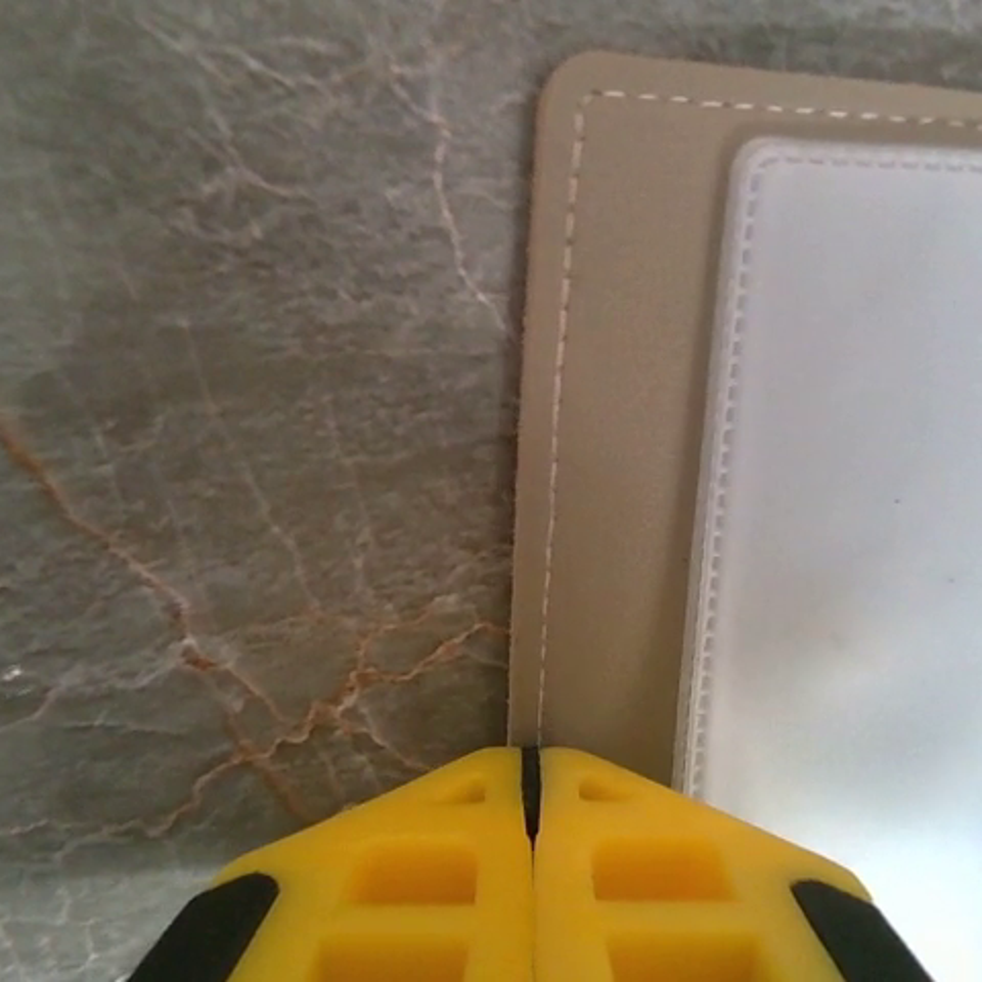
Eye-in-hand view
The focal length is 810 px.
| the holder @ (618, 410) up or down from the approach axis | up |
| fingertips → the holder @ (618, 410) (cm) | 4.5 |
